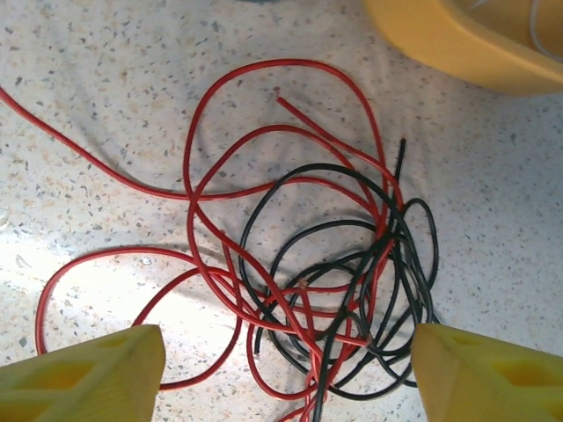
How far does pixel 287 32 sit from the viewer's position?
0.589 ft

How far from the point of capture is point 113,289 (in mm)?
183

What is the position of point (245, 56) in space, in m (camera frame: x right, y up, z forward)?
(-0.019, 0.082, 0.178)

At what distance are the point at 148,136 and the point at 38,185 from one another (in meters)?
0.059

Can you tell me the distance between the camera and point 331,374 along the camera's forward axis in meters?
0.189

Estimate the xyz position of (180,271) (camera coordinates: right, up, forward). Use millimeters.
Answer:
(-56, -31, 189)

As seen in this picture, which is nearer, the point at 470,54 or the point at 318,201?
the point at 470,54

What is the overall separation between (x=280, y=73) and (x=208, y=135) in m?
0.051

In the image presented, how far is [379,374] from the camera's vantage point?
224 millimetres

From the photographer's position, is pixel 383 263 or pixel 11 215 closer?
pixel 11 215

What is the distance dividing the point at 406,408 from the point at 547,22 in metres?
0.256

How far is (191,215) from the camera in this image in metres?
0.156

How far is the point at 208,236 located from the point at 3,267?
0.336ft

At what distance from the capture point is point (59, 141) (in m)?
0.168

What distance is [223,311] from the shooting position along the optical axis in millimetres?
197

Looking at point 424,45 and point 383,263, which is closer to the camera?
point 424,45

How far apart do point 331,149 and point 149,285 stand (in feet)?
0.408

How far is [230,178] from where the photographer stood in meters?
0.186

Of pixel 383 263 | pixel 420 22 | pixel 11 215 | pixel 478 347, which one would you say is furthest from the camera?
pixel 383 263

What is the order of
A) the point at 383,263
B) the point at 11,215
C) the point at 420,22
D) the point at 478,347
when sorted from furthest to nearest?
the point at 383,263
the point at 11,215
the point at 420,22
the point at 478,347

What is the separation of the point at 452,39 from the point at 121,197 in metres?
0.169

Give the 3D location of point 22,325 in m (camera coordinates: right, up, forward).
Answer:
(-0.136, -0.058, 0.178)

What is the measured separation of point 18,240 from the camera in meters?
0.171
